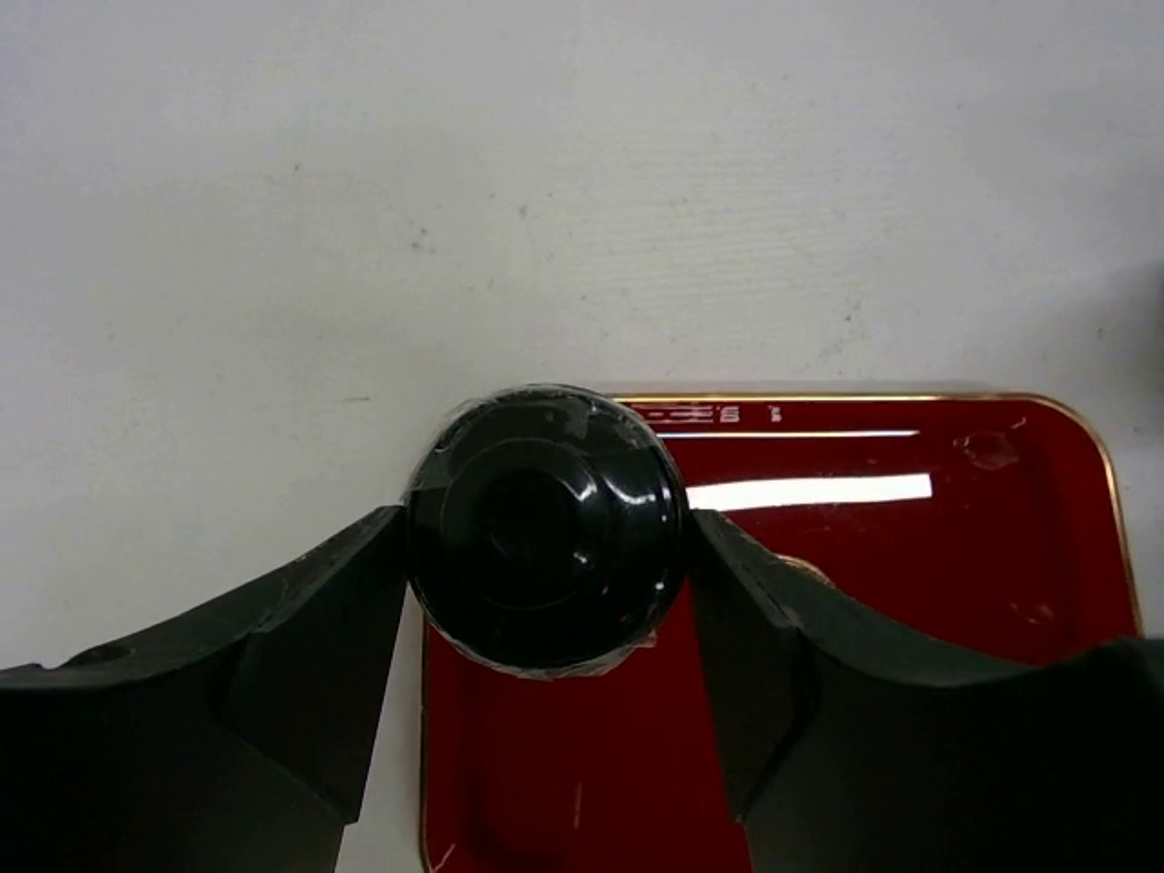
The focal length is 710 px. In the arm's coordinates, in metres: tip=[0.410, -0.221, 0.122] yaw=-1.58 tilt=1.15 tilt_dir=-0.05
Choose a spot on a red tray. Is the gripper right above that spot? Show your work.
Red tray: at (968, 519)
Spot straight below the gripper: (546, 525)
Error right in the picture ≈ 0.160 m
Error up in the picture ≈ 0.017 m
Picture right, in the arm's axes = (cos(yaw), sin(yaw)) = (cos(-1.58), sin(-1.58)) = (-0.009, -1.000)
Picture up, in the arm's axes = (-sin(yaw), cos(yaw)) = (1.000, -0.009)
Move = error right · picture right + error up · picture up = 0.160 · (-0.009, -1.000) + 0.017 · (1.000, -0.009) = (0.016, -0.160) m
New position = tip + move = (0.410, -0.221) + (0.016, -0.160) = (0.426, -0.381) m
Length of the move = √(0.016² + (-0.160)²) = 0.161 m
Lined up (within 0.02 m)? 0.161 ≥ 0.02, so no
